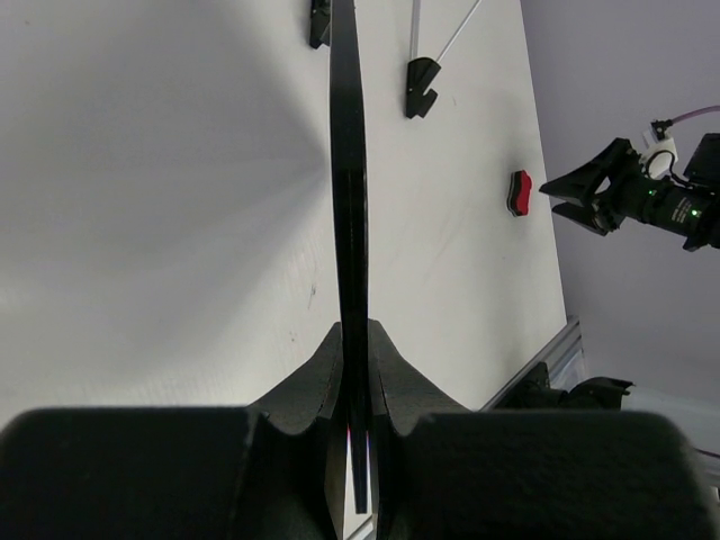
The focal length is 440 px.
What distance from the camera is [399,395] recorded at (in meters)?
0.083

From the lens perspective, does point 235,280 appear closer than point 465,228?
Yes

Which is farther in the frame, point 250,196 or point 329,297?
point 329,297

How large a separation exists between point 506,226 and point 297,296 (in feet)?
1.400

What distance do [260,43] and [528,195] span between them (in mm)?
501

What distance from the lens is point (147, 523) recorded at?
0.029 meters

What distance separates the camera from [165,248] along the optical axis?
0.303m

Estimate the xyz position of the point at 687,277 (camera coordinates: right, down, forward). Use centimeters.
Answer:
(57.0, 0.0, 76.3)

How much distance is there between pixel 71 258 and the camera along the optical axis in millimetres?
262

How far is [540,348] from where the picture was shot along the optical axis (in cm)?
76.6

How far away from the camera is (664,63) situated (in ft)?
2.347

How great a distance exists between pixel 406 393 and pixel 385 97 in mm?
458

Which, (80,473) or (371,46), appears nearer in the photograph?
(80,473)

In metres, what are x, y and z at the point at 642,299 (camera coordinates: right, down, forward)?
(0.524, 0.043, 0.817)

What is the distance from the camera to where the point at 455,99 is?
59.4cm

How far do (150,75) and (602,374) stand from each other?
939mm

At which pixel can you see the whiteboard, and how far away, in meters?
(248,225), 0.351 meters

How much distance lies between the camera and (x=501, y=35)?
709 millimetres
